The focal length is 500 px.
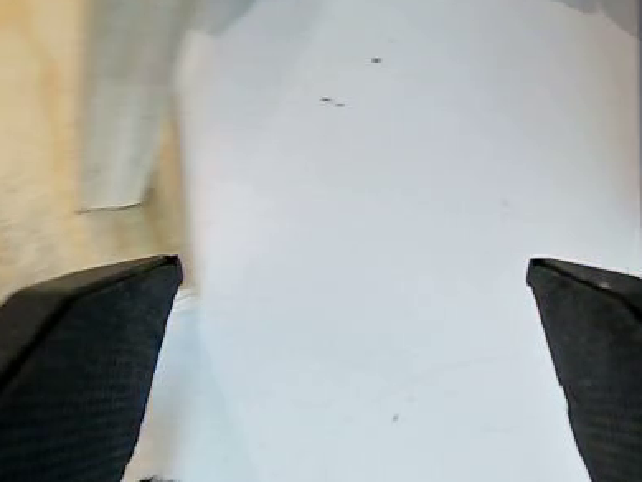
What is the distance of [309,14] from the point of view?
275mm

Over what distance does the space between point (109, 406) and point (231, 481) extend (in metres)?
0.105

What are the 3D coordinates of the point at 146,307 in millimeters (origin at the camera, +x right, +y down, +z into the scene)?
(-30, 12, 89)

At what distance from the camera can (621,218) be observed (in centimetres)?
25.3

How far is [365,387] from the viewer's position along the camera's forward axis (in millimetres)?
189

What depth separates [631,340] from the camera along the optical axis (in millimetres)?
64

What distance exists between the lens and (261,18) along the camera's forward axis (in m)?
0.267

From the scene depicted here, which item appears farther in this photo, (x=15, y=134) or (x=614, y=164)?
(x=614, y=164)

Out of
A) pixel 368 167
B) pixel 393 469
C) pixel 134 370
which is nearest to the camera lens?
pixel 134 370

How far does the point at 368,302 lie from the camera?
8.06 inches

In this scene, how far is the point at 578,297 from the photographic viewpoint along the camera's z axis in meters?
0.079

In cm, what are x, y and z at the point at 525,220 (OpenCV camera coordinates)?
(10.1, -1.0, 23.9)

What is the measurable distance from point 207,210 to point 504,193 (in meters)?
0.143

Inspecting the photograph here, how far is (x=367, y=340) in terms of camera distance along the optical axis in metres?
0.197

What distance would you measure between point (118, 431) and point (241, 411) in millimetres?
103

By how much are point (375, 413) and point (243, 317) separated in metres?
0.061

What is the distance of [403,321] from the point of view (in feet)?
0.669

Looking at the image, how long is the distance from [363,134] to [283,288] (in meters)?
0.092

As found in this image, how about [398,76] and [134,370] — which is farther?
[398,76]

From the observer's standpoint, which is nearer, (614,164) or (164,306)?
(164,306)

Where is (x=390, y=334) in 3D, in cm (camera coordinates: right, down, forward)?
(2.8, 3.8, 20.0)

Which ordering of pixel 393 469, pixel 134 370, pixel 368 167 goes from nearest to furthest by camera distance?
pixel 134 370
pixel 393 469
pixel 368 167

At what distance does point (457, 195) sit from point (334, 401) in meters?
0.116
